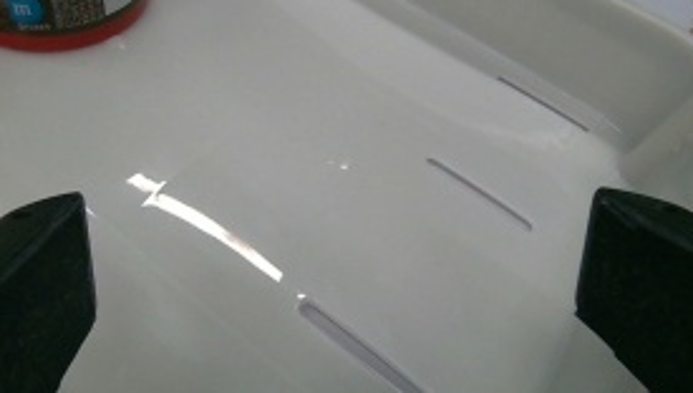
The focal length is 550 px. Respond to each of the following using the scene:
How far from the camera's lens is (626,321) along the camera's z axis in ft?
0.29

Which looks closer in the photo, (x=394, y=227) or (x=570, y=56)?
(x=394, y=227)

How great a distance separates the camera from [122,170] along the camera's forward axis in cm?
14.3

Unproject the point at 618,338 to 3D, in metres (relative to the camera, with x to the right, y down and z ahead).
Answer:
(0.041, 0.022, 0.089)

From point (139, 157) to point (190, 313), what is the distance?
0.05 meters

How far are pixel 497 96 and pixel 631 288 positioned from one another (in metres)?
0.12

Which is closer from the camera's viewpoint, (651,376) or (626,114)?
(651,376)

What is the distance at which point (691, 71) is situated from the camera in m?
0.18

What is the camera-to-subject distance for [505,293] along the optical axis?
0.15m

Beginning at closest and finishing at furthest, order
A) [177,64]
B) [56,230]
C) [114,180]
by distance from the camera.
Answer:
[56,230], [114,180], [177,64]

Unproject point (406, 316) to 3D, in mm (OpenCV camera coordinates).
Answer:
(15, 30, 142)

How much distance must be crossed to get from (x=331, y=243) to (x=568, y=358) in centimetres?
6.6

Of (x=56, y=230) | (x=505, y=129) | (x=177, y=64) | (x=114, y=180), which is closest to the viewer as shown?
(x=56, y=230)

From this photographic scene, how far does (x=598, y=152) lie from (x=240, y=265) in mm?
133

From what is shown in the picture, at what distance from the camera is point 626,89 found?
0.635ft

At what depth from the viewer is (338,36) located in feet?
0.65

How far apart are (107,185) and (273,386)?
0.220 ft

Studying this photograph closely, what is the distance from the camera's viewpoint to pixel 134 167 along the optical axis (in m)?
0.14

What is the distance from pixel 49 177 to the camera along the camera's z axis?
0.14 meters

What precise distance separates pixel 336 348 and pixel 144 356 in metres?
0.04

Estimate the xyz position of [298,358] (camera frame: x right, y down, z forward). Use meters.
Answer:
(-0.011, 0.038, 0.128)

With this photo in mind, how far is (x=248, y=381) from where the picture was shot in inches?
4.80
